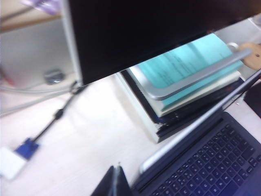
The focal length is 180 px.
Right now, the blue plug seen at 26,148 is 34.1 centimeters from the gripper tips.
